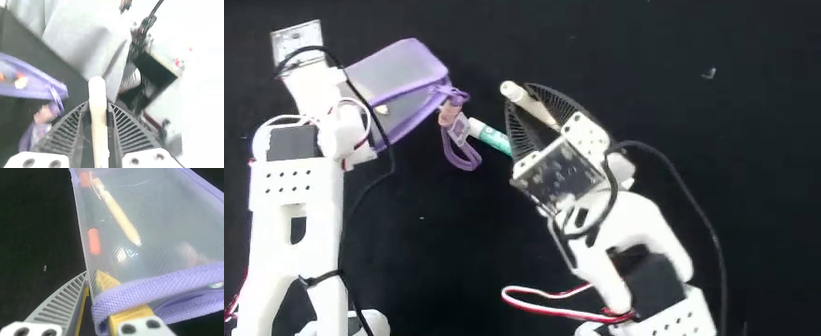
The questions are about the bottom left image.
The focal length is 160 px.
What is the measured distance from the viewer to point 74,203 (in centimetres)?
20.9

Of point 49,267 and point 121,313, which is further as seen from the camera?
point 49,267

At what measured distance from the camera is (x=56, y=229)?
0.22 m

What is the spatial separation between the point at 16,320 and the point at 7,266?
7.3 centimetres

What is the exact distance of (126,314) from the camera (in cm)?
7.3

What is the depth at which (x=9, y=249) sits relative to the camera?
21.6 cm

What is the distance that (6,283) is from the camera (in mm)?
214

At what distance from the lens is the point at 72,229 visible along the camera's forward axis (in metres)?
0.22

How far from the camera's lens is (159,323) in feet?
0.21

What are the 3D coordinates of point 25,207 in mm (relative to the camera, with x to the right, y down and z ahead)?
(-114, -57, 219)

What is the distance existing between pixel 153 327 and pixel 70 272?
17.1cm

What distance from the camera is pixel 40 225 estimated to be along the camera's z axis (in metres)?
0.22

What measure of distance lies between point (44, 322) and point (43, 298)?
16.6cm

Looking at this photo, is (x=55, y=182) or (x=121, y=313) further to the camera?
(x=55, y=182)

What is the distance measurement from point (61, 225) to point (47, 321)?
0.562 feet

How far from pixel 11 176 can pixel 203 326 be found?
348 mm

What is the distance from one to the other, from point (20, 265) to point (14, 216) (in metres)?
0.07

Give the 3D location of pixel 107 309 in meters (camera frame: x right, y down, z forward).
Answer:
(0.000, 0.028, 0.075)

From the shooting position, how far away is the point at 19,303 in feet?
0.70

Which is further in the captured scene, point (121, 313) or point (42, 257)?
point (42, 257)

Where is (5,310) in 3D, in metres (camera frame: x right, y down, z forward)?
(-0.137, 0.081, 0.212)
